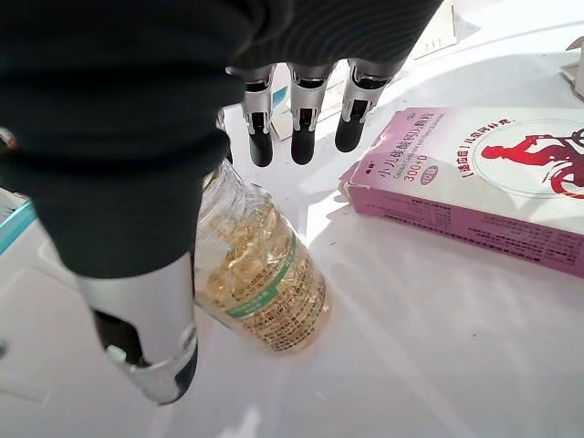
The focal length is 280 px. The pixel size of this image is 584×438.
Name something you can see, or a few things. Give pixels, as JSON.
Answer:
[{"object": "pink box", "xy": [475, 182]}]

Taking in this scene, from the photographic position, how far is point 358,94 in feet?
0.427
